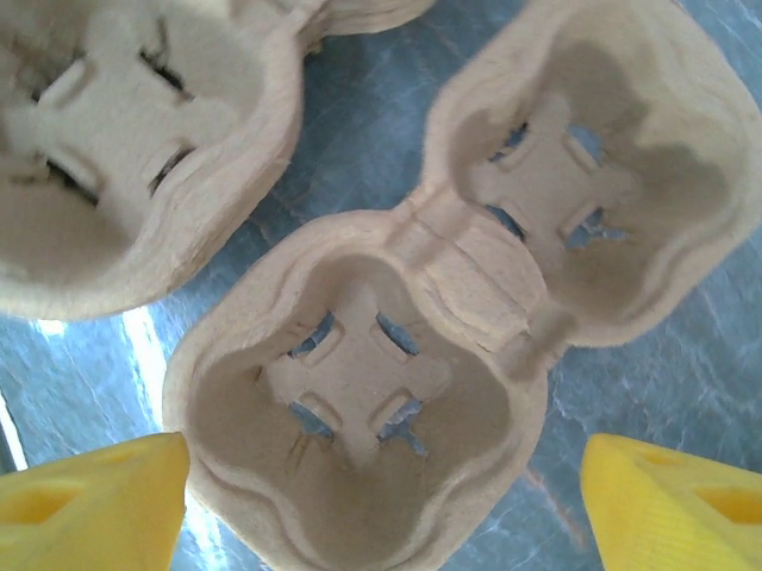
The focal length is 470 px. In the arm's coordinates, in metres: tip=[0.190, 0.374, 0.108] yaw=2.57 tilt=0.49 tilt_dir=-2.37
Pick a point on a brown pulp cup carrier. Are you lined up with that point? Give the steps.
Brown pulp cup carrier: pixel (355, 446)
Where the gripper would land: (359, 376)
Offset right in the image ≈ -0.001 m
Offset up in the image ≈ -0.028 m
Image right, in the arm's axes = (cos(yaw), sin(yaw)) = (cos(2.57), sin(2.57)) = (-0.841, 0.541)
Image up, in the arm's axes = (-sin(yaw), cos(yaw)) = (-0.541, -0.841)
Move = offset right × image right + offset up × image up = -0.001 × (-0.841, 0.541) + (-0.028) × (-0.541, -0.841) = (0.016, 0.023) m
Goal = tip + move = (0.190, 0.374) + (0.016, 0.023) = (0.206, 0.397) m
Distance to move = √(0.016² + 0.023²) = 0.028 m
Lined up (within 0.02 m)? 0.028 ≥ 0.02, so no
